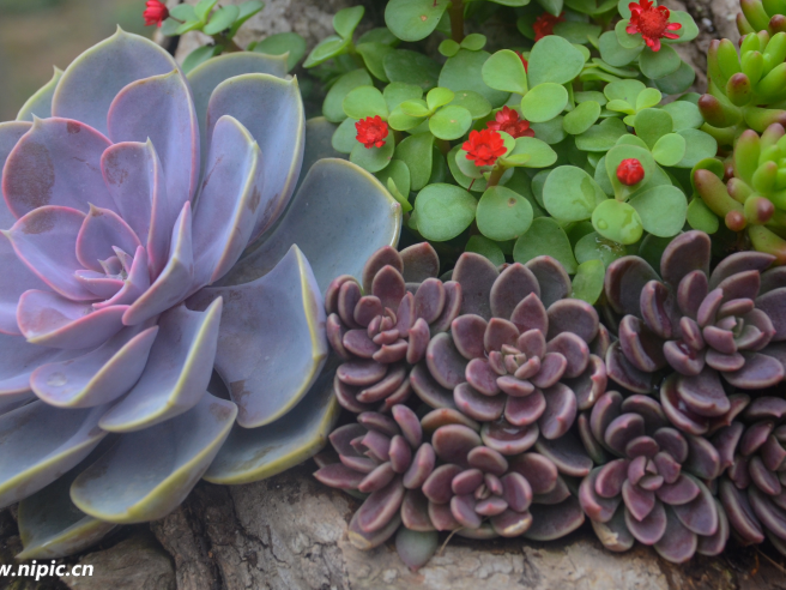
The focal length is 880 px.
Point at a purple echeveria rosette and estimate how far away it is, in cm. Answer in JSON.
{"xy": [126, 296], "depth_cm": 20.1}
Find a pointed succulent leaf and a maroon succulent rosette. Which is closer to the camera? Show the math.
Pointed succulent leaf: at (328, 226), depth ≈ 22.6 cm
Maroon succulent rosette: at (713, 327), depth ≈ 18.9 cm
Depths: 18.9 < 22.6
Answer: maroon succulent rosette
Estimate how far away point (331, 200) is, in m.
0.226
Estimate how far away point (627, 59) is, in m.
0.245
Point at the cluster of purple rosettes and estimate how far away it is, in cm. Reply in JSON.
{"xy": [588, 404], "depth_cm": 19.3}
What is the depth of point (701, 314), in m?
0.192
